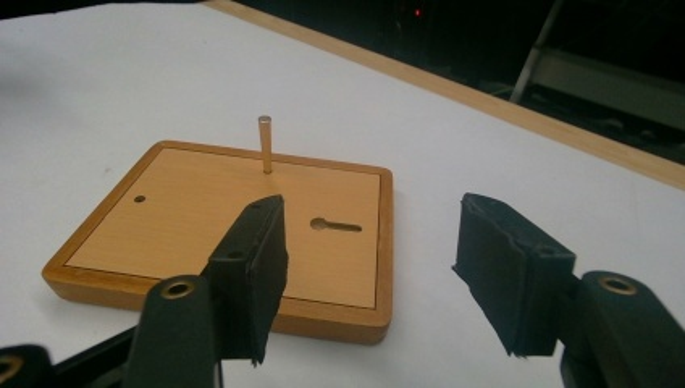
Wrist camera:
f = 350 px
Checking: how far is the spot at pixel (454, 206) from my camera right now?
around 260 millimetres

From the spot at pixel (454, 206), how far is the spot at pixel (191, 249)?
around 180 millimetres

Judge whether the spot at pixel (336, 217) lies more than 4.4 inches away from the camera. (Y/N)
Y

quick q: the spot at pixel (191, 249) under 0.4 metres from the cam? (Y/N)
Y

